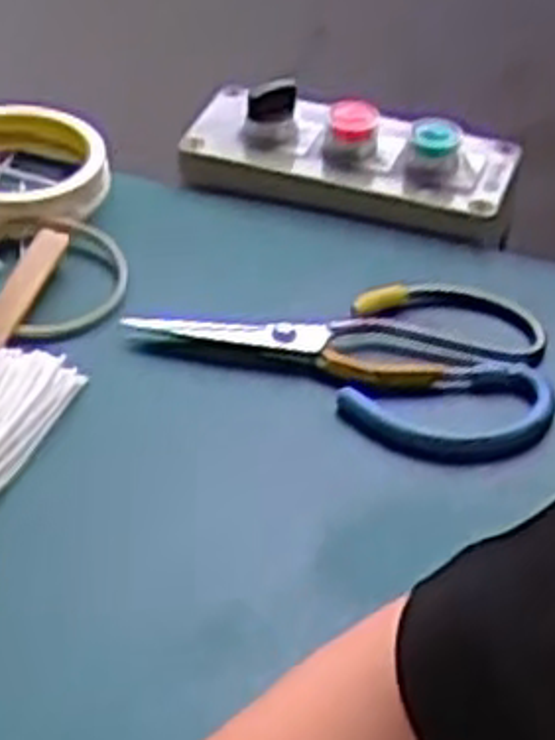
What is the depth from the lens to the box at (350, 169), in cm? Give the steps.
Opposite edges: (185, 129), (510, 194)
Actual size parallel to the image plane ≈ 18.1 cm
Size in pixels = √((510 - 185)² + (194 - 129)²) = 331 px
Focal length ≈ 1360 px
Distance from the camera = focal length × actual size / size in pixels = 1360 × 18.1 / 331 = 74.4 cm
